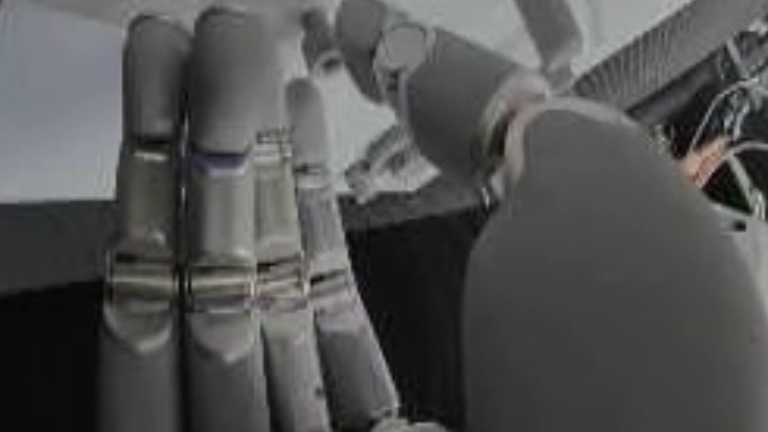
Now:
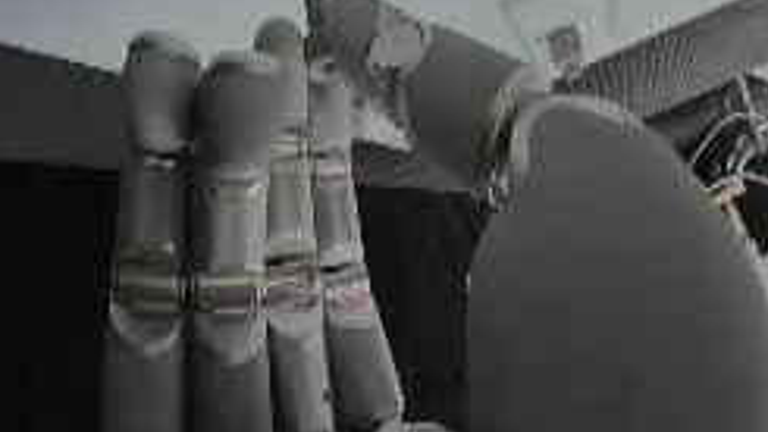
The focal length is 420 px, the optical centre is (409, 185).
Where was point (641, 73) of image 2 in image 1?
[630, 68]
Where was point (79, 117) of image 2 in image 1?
[101, 237]
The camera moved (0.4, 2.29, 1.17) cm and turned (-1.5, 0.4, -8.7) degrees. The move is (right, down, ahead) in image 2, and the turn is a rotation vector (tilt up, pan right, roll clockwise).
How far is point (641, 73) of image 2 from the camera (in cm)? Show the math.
Match in image 1: (630, 68)
Lens distortion: too large to triangulate
Depth ≈ 44.4 cm
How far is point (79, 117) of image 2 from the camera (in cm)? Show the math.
Match in image 1: (101, 237)
Lens distortion: too large to triangulate
Depth ≈ 20.1 cm
